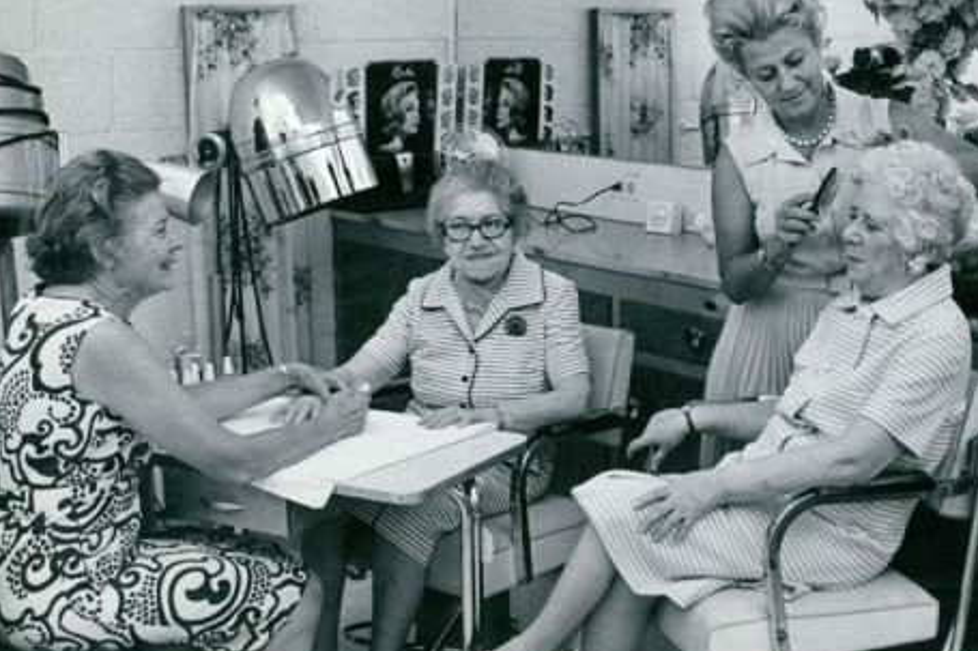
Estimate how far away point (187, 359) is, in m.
2.979
